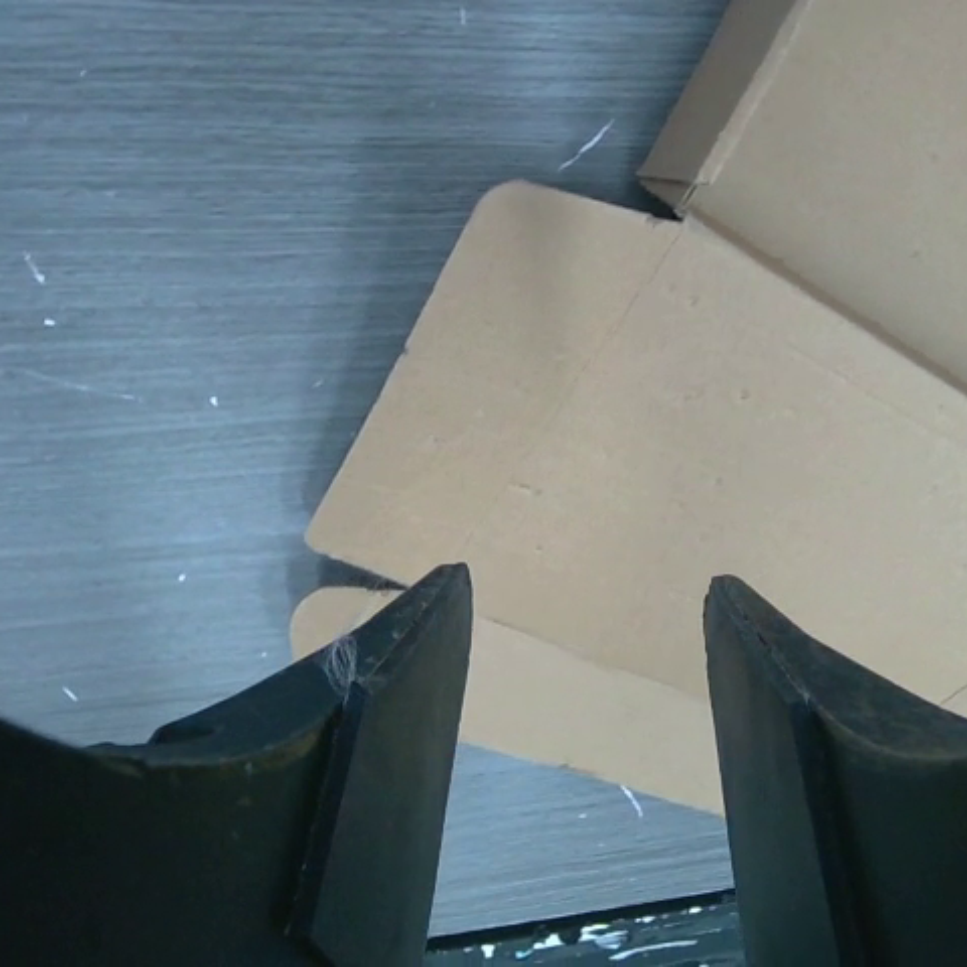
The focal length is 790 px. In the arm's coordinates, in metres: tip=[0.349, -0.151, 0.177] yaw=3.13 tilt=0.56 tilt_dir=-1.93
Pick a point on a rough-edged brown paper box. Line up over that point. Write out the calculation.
Rough-edged brown paper box: pixel (633, 407)
Spot straight below the gripper: (508, 416)
Gap right in the image ≈ 0.041 m
Gap up in the image ≈ 0.000 m
Image right, in the arm's axes = (cos(yaw), sin(yaw)) = (cos(3.13), sin(3.13)) = (-1.000, 0.012)
Image up, in the arm's axes = (-sin(yaw), cos(yaw)) = (-0.012, -1.000)
Move = gap right × image right + gap up × image up = 0.041 × (-1.000, 0.012) + 0.000 × (-0.012, -1.000) = (-0.041, 0.000) m
New position = tip + move = (0.349, -0.151) + (-0.041, 0.000) = (0.308, -0.151) m
Distance to move = √((-0.041)² + 0.000²) = 0.041 m
Lined up before moving (within 0.02 m)? 0.041 ≥ 0.02, so no
